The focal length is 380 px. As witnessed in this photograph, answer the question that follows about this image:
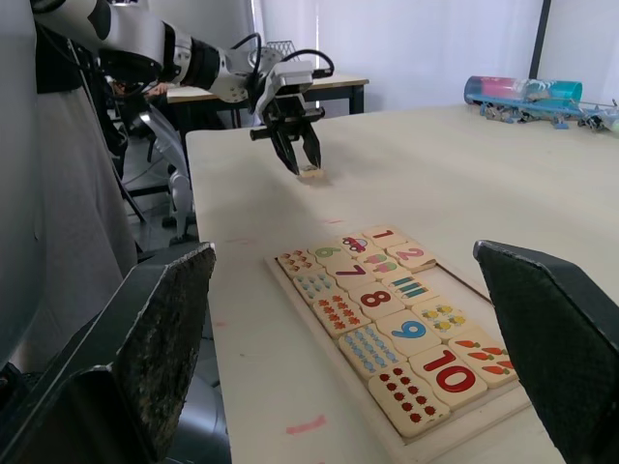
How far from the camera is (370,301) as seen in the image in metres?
0.26

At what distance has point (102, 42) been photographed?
1.274 feet

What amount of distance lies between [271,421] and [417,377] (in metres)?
0.08

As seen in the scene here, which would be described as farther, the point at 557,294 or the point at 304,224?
the point at 304,224

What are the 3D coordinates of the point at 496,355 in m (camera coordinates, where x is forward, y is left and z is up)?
(0.211, -0.106, -0.070)

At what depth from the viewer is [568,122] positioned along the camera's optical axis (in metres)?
0.70

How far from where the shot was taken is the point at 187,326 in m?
0.08

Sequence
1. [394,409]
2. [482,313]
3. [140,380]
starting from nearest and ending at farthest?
[140,380] → [394,409] → [482,313]

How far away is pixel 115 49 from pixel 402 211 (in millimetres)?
351

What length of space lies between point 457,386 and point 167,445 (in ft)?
0.55

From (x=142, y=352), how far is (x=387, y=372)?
170 mm

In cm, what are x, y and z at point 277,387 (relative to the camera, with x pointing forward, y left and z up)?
(20.7, 1.7, -8.5)

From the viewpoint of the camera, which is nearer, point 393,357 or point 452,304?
point 393,357

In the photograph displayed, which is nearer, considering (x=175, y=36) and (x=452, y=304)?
(x=452, y=304)

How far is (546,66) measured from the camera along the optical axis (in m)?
0.91

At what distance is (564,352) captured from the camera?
6.7 centimetres

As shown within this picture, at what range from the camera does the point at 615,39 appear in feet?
2.51

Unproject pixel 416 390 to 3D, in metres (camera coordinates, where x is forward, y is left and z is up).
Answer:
(0.193, -0.055, -0.082)

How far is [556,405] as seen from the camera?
0.07m

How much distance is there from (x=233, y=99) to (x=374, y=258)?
331mm

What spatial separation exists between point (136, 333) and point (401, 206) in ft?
1.24

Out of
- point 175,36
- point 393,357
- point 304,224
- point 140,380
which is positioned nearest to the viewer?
point 140,380

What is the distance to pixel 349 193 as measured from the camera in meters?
0.45
